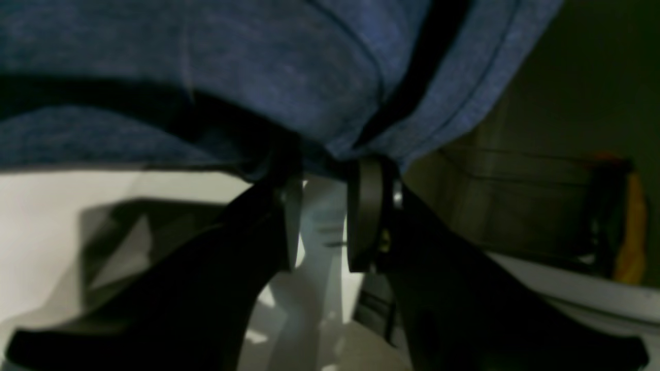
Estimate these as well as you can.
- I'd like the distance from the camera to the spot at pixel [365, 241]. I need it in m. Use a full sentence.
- From where the picture was taken, the spot at pixel [365, 241] is about 0.092 m away.
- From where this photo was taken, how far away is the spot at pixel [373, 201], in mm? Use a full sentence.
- Seen from the camera, the spot at pixel [373, 201] lies at a depth of 88 mm.
